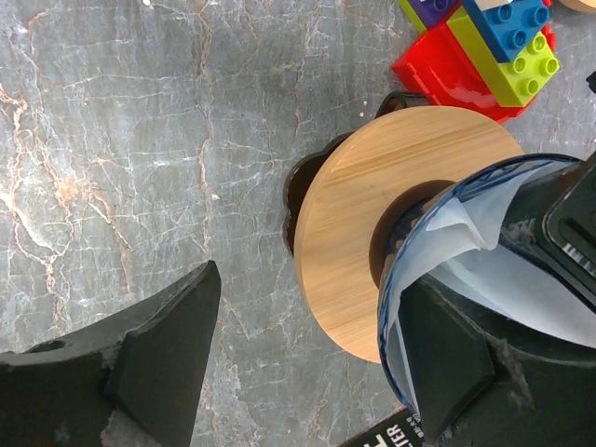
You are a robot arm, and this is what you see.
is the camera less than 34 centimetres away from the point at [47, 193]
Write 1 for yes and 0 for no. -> 1
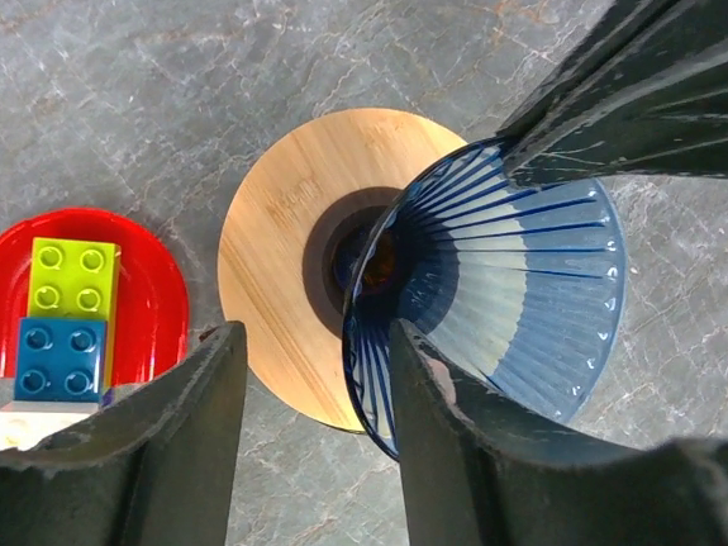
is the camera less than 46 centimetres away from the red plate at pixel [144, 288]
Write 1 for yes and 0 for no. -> 1
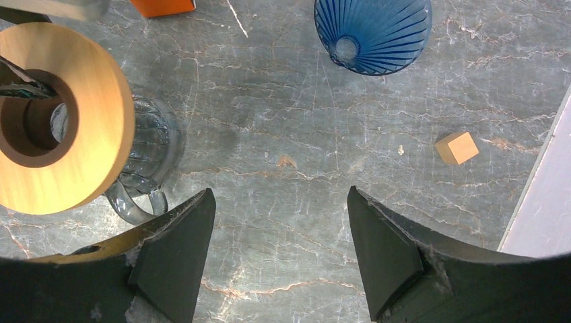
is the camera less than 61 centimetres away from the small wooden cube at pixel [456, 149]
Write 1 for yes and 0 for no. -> 1
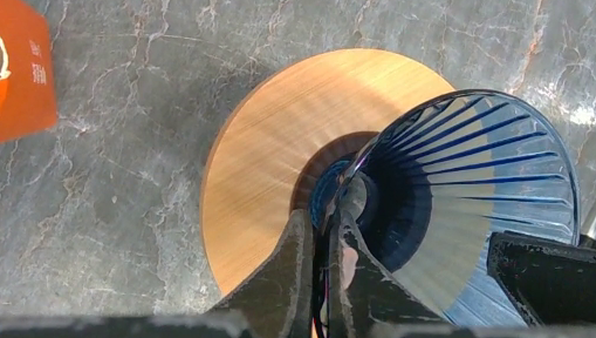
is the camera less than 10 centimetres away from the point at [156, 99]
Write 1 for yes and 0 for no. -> 0
